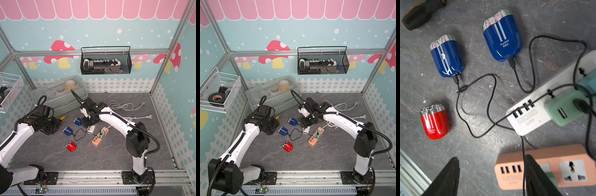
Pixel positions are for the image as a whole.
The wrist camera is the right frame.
[request] Measure the sideways offset of the white power strip located at (528,117) from the jaws. Round it. Use a full sentence.
[reply] Centering the tool tip on the white power strip located at (528,117) calls for a sideways translation of 6 centimeters to the right.
[request] Looking at this frame, how far are the fingertips from the green adapter located at (564,108)? Round it. Use a full sentence.
[reply] The distance from the fingertips to the green adapter located at (564,108) is 10 centimeters.
[request] What is the separation between the fingertips and the orange power strip located at (548,165)? Round it. Use a full sentence.
[reply] The distance separating the orange power strip located at (548,165) from the fingertips is 15 centimeters.
[request] Would you need to slide right to line up with the red shaver located at (434,122)? Yes or no?
[reply] No
[request] Along the approach axis only, how far from the fingertips to the red shaver located at (434,122)? Round it. Use a full sentence.
[reply] The remaining forward travel before the fingers are even with the red shaver located at (434,122) is 13 centimeters.
